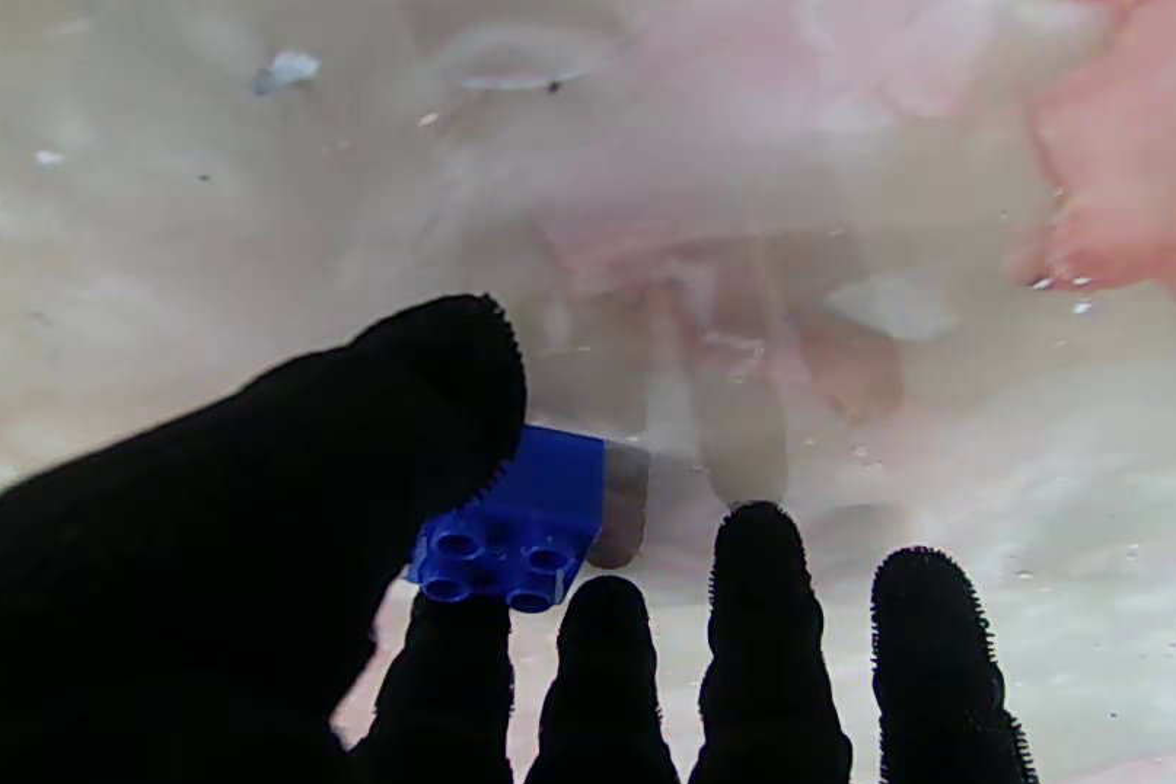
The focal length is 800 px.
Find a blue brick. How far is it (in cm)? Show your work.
Pixel: (513, 522)
Endpoints: (495, 597), (531, 424)
Apparent span = √((531 − 495)² + (597 − 424)²) = 177 px
Actual span ≈ 3.5 cm
Depth = focal length × actual span / apparent span = 800 × 3.5 / 177 = 15.8 cm
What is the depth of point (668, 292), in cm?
13.0
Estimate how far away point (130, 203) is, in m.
0.120
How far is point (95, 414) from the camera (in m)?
0.155
